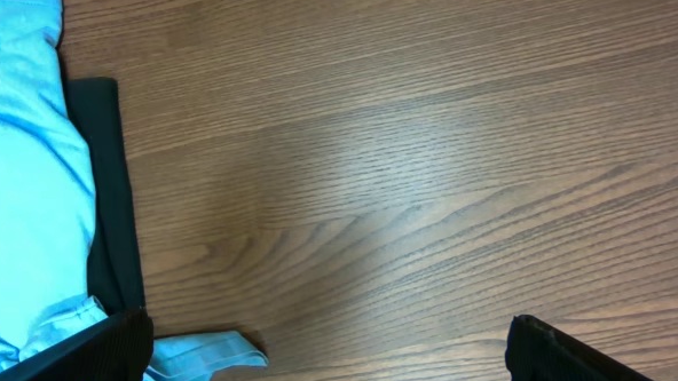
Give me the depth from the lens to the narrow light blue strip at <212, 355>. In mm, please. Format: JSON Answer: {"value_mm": 304}
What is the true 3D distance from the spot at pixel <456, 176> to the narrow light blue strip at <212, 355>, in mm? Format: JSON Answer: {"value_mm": 256}
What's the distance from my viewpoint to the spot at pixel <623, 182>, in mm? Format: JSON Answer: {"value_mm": 325}
